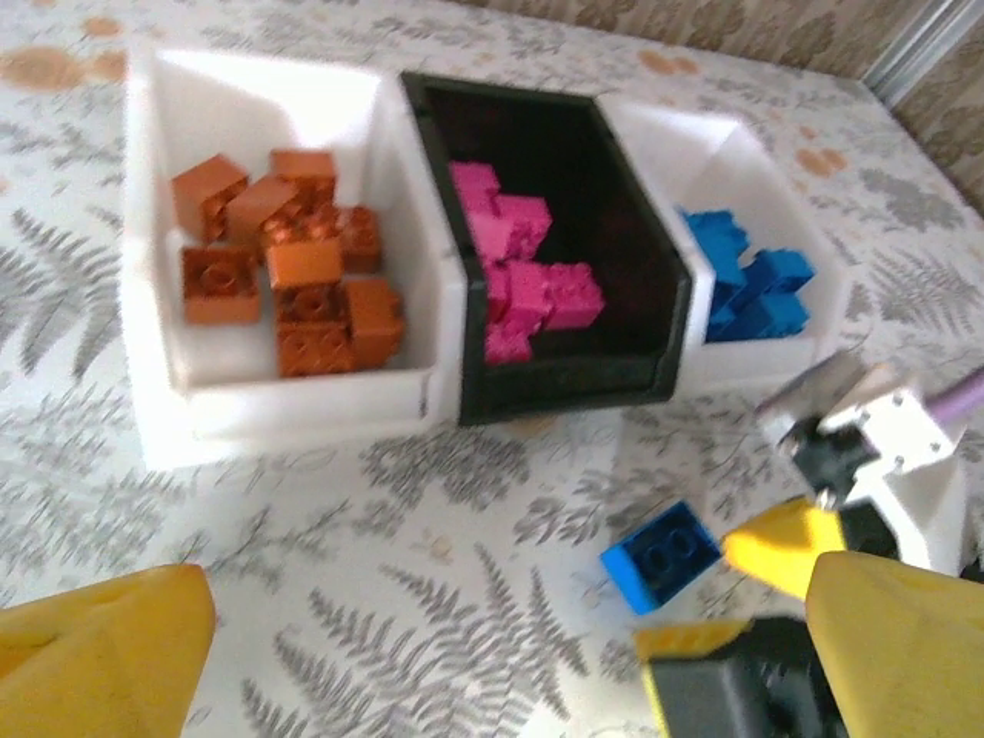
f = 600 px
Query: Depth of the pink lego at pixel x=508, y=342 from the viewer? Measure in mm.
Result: ~306 mm.
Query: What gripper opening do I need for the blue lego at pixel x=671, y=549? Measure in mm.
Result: ~31 mm.
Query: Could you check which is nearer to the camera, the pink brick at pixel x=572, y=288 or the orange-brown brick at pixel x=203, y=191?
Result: The orange-brown brick.
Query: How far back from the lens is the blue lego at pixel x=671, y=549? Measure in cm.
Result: ~27.4 cm.
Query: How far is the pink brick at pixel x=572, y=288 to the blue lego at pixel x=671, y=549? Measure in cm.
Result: ~14.8 cm.
